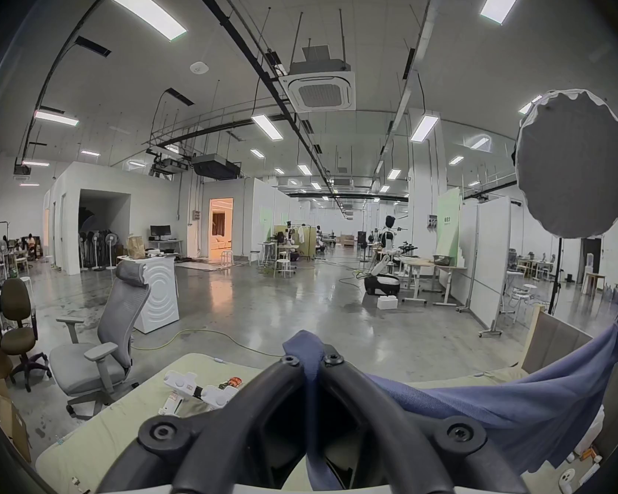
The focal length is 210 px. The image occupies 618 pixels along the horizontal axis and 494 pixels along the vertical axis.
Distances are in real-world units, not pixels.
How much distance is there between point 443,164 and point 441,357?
5.603 meters

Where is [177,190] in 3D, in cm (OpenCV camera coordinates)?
(-500.4, -217.6, 681.3)

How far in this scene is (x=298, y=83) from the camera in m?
2.395

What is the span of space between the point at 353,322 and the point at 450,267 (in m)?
1.982

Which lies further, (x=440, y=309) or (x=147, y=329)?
(x=440, y=309)

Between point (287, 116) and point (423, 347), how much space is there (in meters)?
4.694

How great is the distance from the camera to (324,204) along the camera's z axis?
7.772m

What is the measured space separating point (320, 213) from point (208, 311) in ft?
19.006

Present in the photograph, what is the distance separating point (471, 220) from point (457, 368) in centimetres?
260.4

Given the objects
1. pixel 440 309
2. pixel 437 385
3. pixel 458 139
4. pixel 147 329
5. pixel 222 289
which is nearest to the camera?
pixel 437 385

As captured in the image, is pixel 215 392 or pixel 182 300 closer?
pixel 215 392

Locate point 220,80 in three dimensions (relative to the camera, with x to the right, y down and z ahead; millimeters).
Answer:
(-2381, -4459, 4149)

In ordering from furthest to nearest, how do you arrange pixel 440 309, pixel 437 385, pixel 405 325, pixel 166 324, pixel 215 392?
pixel 440 309
pixel 405 325
pixel 166 324
pixel 437 385
pixel 215 392

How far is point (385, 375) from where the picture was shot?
150.6cm

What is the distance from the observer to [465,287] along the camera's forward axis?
297.4 cm

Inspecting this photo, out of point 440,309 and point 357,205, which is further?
point 357,205

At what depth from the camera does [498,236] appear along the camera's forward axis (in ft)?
6.642

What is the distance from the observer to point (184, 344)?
178.5cm

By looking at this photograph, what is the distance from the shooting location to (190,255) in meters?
6.726

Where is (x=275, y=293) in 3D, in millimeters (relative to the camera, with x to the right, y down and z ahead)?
(-646, 890, 3910)

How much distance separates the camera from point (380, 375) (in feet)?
4.970

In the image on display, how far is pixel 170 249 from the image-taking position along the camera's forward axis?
657.5 centimetres

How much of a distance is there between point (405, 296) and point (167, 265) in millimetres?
3962
